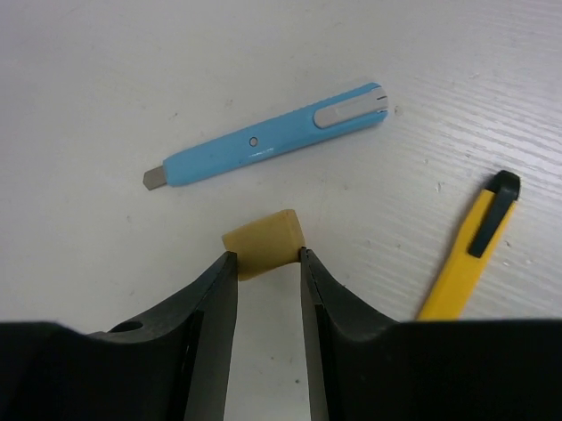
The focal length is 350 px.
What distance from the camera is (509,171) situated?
0.515 ft

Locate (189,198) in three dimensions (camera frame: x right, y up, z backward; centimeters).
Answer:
(-5.2, 0.7, -20.1)

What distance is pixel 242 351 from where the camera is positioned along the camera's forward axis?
0.193 meters

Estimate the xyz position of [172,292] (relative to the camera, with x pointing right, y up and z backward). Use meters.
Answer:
(-0.063, -0.048, -0.204)

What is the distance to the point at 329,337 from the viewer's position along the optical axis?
0.063 m

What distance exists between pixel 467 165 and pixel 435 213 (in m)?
0.026

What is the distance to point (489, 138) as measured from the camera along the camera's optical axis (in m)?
0.159

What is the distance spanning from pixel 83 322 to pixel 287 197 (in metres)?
0.157

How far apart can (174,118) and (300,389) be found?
0.165 meters

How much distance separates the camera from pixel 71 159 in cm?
22.5

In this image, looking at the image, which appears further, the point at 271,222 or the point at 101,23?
the point at 101,23

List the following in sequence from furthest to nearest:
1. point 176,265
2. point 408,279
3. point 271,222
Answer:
point 176,265, point 408,279, point 271,222

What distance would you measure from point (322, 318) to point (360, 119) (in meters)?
0.112

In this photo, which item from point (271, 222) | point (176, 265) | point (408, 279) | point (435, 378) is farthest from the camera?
point (176, 265)

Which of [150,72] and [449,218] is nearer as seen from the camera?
[449,218]

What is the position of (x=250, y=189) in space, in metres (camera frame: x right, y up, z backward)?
(-0.016, 0.012, -0.191)

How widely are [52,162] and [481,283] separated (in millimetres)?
260

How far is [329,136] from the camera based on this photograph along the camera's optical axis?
0.172 meters

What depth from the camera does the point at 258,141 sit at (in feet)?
0.589

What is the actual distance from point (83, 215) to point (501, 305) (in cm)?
23.9

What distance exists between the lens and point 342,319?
77mm

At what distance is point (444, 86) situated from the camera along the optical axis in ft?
0.538

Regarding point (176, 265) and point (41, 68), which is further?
point (41, 68)
